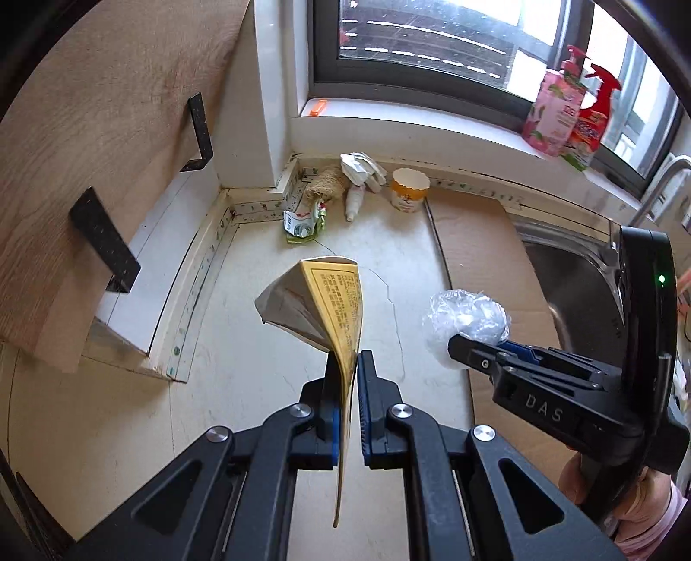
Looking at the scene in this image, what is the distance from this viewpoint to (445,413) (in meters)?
0.23

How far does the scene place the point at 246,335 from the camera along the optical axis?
0.27m

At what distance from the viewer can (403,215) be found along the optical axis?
381 mm

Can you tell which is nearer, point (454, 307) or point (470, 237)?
point (454, 307)

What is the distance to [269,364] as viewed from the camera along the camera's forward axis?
0.26 m

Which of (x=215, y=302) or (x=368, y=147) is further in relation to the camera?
(x=368, y=147)

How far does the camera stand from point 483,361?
0.13 metres

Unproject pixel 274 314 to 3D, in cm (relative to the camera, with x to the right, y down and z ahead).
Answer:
(-2.9, 0.9, 11.1)

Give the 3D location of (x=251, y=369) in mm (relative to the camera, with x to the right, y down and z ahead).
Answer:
(-94, 78, 254)

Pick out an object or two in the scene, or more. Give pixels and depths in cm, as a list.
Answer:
- yellow-and-white carton [332,302]: 10.1 cm

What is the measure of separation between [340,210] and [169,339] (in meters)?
0.29

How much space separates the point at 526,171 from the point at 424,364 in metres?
0.41

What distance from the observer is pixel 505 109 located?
1.270ft

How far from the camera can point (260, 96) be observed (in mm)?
234

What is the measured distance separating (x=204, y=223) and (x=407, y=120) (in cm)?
34.2

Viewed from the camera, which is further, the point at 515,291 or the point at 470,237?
the point at 470,237

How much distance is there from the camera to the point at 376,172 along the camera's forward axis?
0.36 metres

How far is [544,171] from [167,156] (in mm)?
584
